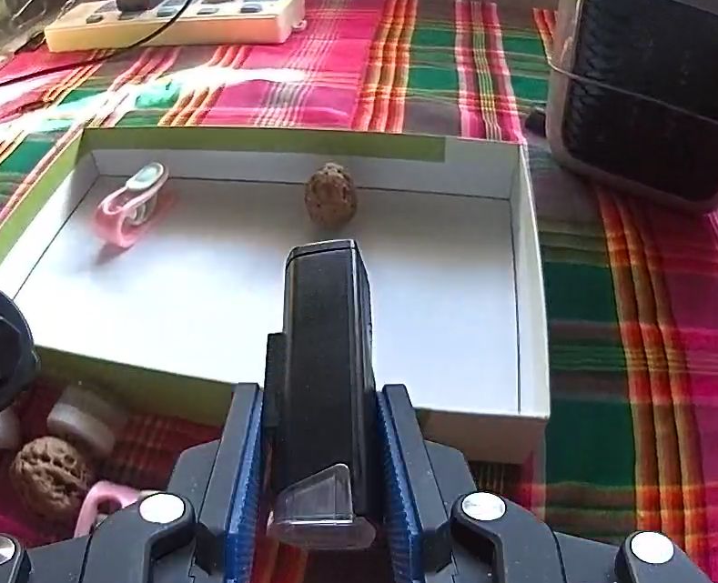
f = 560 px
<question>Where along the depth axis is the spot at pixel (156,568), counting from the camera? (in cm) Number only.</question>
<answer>6.9</answer>
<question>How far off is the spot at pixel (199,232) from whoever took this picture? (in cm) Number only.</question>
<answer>26.6</answer>
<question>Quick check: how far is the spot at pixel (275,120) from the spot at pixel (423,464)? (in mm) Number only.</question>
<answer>284</answer>
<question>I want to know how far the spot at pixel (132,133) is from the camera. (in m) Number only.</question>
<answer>0.276</answer>
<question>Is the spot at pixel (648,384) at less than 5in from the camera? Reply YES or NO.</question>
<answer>NO</answer>
